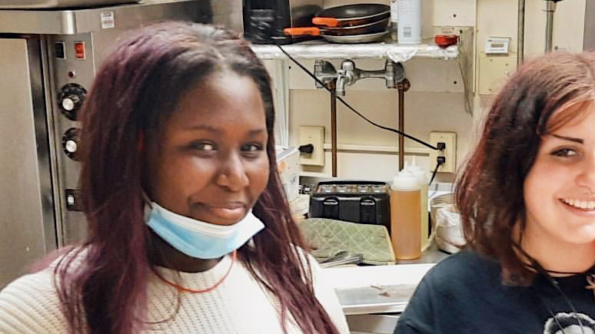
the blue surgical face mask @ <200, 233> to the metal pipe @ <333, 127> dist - 1.487 m
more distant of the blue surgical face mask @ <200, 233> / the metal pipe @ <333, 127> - The metal pipe
